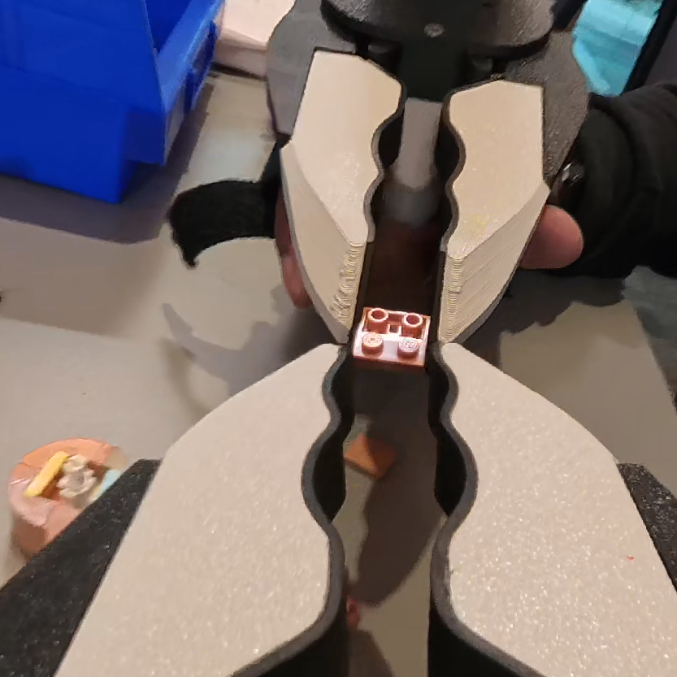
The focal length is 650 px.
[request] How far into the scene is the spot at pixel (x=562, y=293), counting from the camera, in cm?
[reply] 37.1
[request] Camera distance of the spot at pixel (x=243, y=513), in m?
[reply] 0.084
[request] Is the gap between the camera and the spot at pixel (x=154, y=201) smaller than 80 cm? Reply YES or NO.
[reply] YES
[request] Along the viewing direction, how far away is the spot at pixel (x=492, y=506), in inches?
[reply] 3.3
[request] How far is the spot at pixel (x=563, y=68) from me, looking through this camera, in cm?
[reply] 20.0
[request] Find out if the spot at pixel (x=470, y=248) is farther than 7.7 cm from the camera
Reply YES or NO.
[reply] YES
